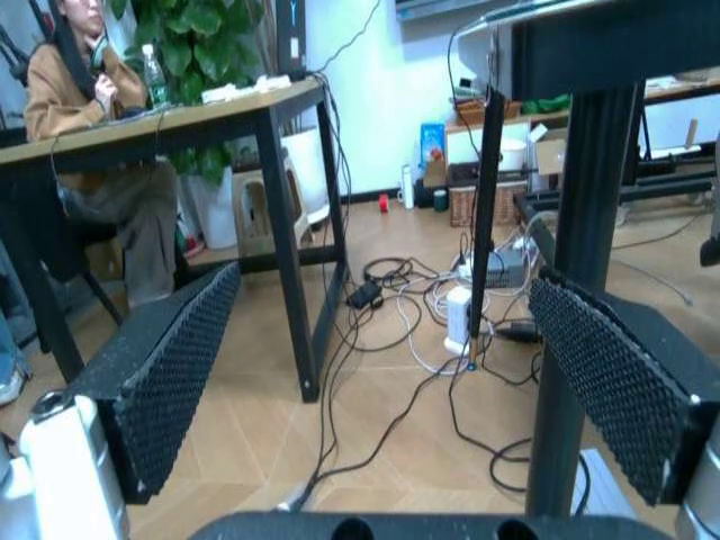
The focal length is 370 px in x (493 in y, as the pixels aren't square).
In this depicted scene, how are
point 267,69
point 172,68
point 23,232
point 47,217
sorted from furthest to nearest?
point 267,69, point 172,68, point 47,217, point 23,232

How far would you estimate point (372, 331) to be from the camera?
1472mm

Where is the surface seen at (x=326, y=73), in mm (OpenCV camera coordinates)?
(-219, -1047, 2570)

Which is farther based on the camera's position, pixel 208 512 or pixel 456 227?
pixel 456 227

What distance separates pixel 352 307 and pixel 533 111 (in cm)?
147.7

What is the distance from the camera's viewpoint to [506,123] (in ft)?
7.208

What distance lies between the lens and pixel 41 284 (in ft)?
3.972

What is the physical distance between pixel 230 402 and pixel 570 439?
1152mm

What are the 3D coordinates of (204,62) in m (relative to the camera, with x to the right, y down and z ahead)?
(-0.892, -0.907, 2.099)

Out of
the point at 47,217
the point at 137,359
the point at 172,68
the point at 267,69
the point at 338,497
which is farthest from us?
the point at 267,69

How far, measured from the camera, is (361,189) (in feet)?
9.153

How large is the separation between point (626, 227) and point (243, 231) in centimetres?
201.7

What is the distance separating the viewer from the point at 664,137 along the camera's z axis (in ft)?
6.938

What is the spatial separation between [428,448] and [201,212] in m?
2.082

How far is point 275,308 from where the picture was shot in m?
1.761

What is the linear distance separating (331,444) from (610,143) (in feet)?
3.068

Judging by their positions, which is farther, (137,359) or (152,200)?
(152,200)

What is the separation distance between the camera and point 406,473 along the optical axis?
0.950 m

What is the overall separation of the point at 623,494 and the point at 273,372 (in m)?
1.073

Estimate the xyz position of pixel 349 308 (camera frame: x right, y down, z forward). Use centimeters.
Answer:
(-3.8, 12.7, 163.7)

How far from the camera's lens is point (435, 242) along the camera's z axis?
2.045 metres

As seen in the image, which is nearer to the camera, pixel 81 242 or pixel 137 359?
pixel 137 359

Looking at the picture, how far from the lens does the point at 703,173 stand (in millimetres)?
1763
